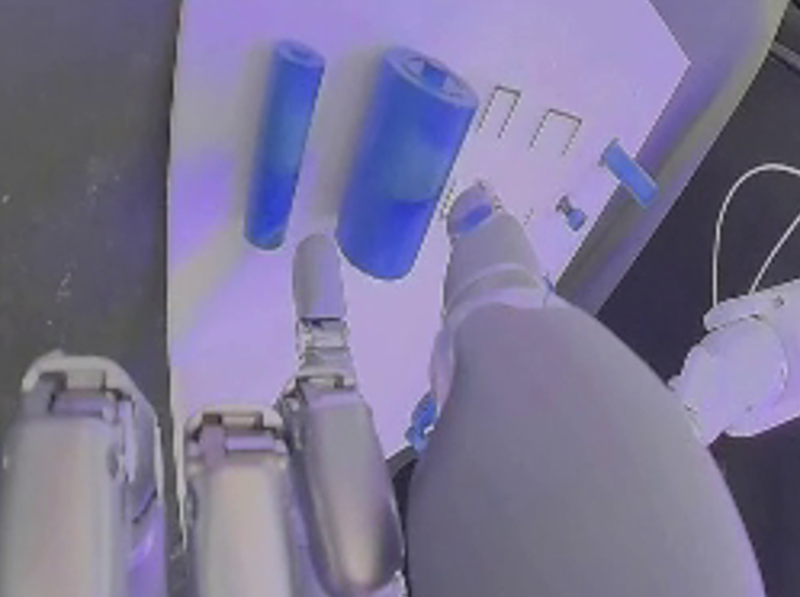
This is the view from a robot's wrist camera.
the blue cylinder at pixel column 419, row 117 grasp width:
0.029 m.
